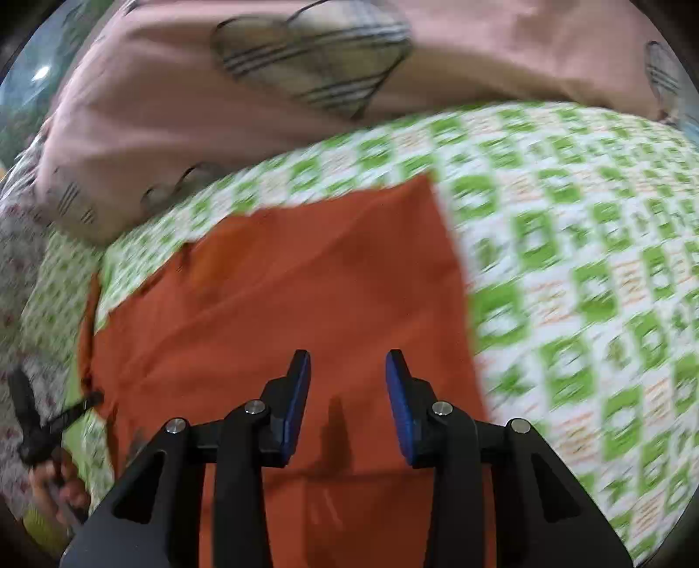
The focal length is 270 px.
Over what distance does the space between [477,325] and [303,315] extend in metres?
0.12

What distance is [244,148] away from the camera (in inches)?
11.56

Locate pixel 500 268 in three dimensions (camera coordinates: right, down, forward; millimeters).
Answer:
(106, -14, 165)

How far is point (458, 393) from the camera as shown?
0.452 feet

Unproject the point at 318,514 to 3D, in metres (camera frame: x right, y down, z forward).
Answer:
(-0.021, 0.163, 0.143)

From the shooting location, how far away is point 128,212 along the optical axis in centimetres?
37.0

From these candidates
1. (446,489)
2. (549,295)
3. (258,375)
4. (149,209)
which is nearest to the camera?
(446,489)

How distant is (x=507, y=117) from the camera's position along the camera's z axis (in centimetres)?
20.2

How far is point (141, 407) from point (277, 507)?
23.6 cm

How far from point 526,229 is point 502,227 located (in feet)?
0.07

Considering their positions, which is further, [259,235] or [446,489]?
[259,235]

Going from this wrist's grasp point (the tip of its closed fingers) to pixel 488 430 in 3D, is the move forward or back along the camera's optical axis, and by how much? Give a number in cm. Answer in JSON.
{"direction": "back", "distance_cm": 6.0}

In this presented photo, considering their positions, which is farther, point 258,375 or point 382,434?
point 258,375

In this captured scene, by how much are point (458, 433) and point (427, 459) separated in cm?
1.2

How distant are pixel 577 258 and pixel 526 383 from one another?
0.10m

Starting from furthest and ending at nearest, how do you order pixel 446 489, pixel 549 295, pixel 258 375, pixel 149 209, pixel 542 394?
pixel 149 209
pixel 258 375
pixel 549 295
pixel 542 394
pixel 446 489

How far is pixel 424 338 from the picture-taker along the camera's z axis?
0.521 feet

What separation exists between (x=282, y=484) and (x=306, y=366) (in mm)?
130

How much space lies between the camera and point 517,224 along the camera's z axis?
0.17 metres

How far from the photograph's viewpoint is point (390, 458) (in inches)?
5.59

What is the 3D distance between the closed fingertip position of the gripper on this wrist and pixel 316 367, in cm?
5.9

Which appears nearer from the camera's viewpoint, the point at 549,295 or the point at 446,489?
the point at 446,489

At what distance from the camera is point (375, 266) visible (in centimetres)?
18.7

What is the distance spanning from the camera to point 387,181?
0.23 m

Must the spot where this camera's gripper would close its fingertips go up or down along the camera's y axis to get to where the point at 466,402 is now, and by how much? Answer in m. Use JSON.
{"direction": "down", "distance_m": 0.028}

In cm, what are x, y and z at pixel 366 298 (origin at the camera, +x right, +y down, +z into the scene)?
(1.3, 0.6, 18.5)

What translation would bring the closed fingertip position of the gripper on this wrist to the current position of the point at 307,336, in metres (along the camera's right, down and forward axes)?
(-0.030, -0.002, 0.064)
